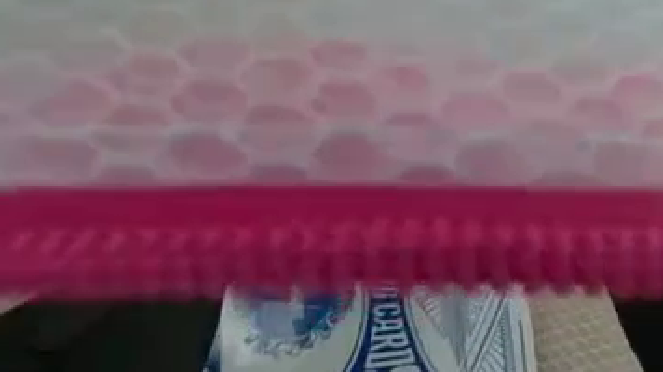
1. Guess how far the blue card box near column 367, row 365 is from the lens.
In camera coordinates, the blue card box near column 367, row 365 has a depth of 146 millimeters.
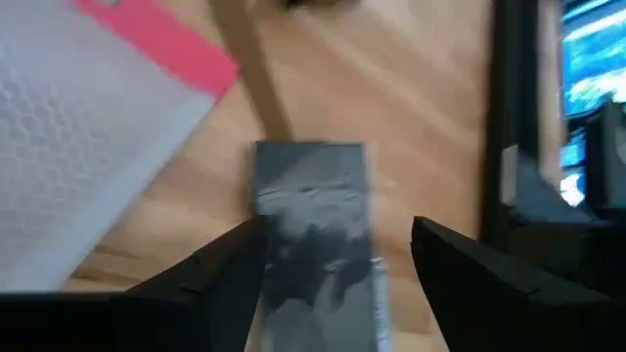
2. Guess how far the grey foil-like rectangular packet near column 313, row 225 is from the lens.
In camera coordinates, the grey foil-like rectangular packet near column 313, row 225 has a depth of 148 millimeters.
